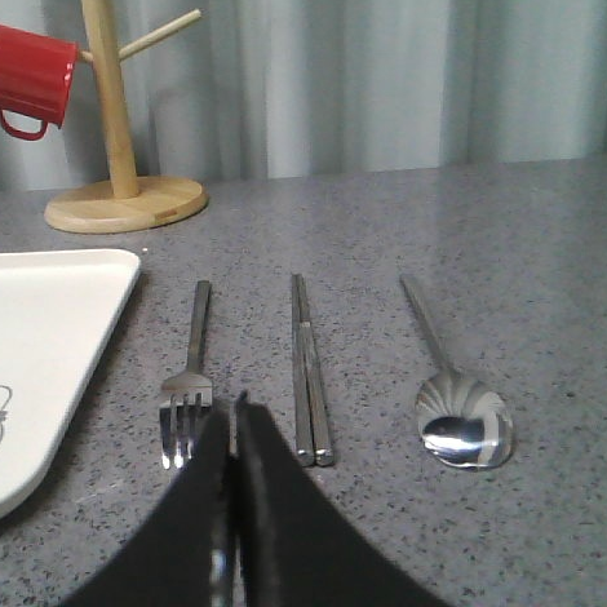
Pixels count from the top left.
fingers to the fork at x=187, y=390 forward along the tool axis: 0.15 m
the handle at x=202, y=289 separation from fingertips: 0.29 m
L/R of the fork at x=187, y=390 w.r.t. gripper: left
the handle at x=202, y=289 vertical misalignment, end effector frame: down: 0.08 m
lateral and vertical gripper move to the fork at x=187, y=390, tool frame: left: 0.02 m / down: 0.07 m
